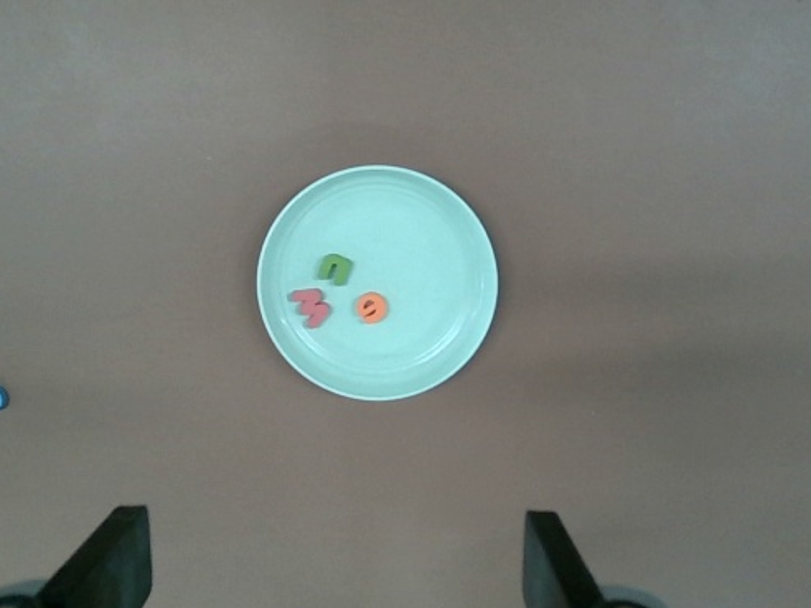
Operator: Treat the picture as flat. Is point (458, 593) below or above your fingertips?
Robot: below
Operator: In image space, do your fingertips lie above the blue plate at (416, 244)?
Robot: no
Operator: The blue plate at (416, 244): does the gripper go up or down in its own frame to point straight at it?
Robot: up
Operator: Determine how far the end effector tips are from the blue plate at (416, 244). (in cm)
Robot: roughly 38.9 cm
